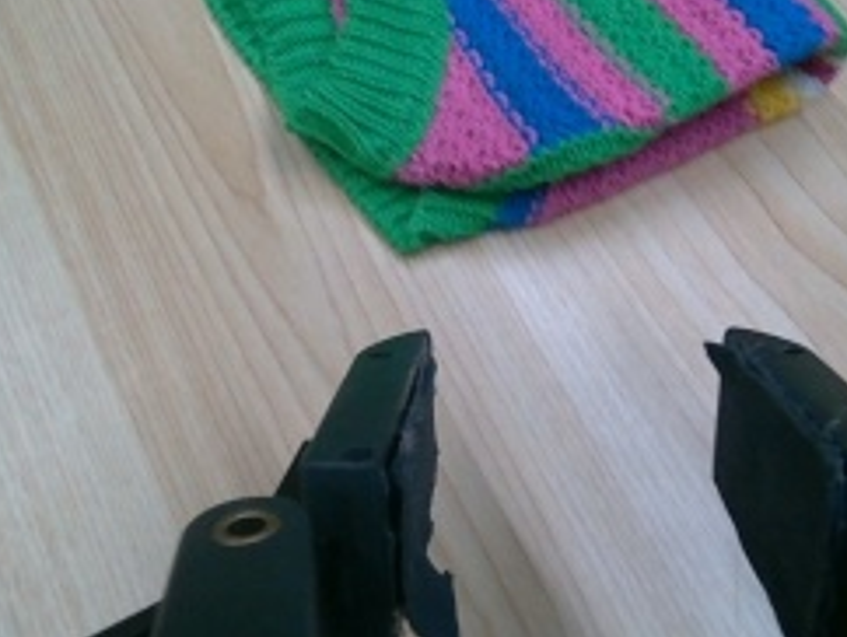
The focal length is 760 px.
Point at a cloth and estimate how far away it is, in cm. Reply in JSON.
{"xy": [505, 61], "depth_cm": 16.6}
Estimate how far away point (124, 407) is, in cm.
14.1
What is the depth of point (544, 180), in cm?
15.9
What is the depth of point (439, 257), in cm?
16.5
